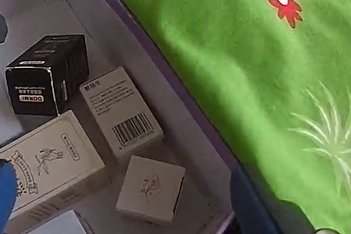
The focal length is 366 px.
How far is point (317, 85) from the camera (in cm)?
19.0
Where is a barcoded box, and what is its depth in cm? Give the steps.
Location: (125, 113)
Endpoints: (98, 126), (144, 101)
Span in the image = sqrt((144 - 98)^2 + (126 - 101)^2) = 52 px
Real span: about 4.0 cm
Depth = focal length * real span / span in the image = 366 * 4.0 / 52 = 28.2 cm
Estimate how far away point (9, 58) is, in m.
0.360
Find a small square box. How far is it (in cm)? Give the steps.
Location: (151, 191)
Endpoints: (122, 181), (178, 198)
Span in the image = sqrt((178 - 122)^2 + (198 - 181)^2) = 59 px
Real span: about 3.9 cm
Depth = focal length * real span / span in the image = 366 * 3.9 / 59 = 24.2 cm
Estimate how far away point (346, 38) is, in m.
0.204
